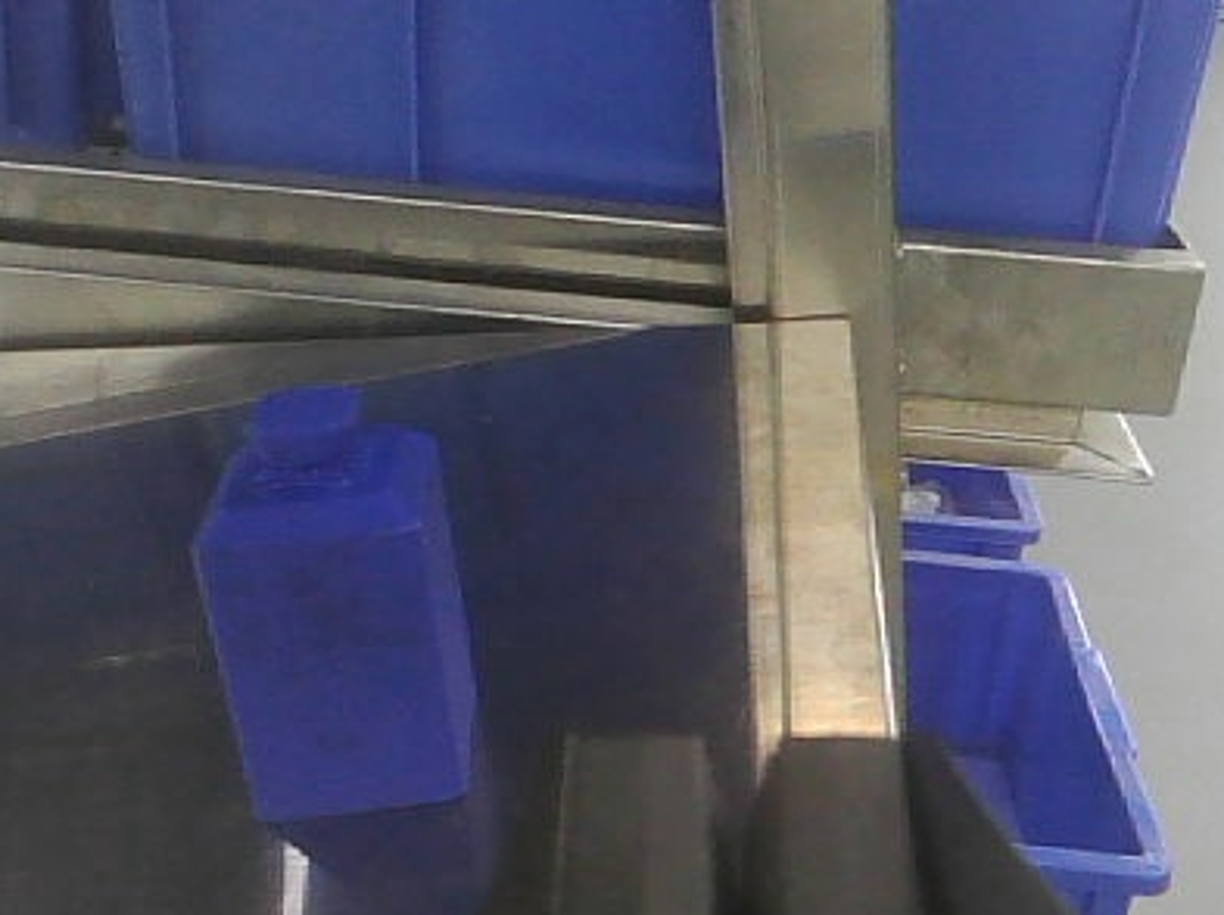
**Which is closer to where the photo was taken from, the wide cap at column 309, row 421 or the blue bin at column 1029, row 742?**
wide cap

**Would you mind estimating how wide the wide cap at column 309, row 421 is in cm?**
2.1

